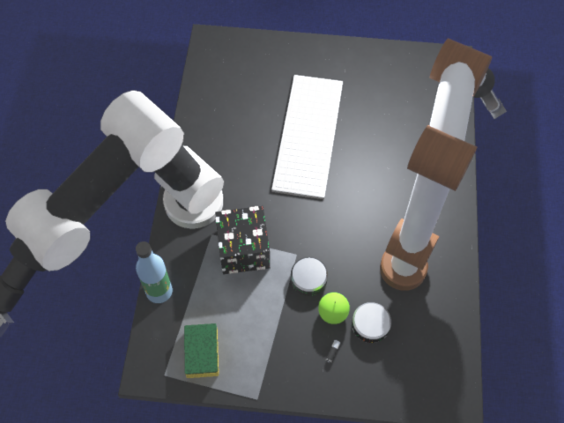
Q: how about the sponge at 201,351, is it farther than 10 feet from the camera
A: No.
Q: Which has more distance from the camera: the box at 242,240 or pixel 200,58?
A: Pixel 200,58.
Q: how far away is the can at 308,276 from the camera in this shot
Use feet.
A: 5.5 feet.
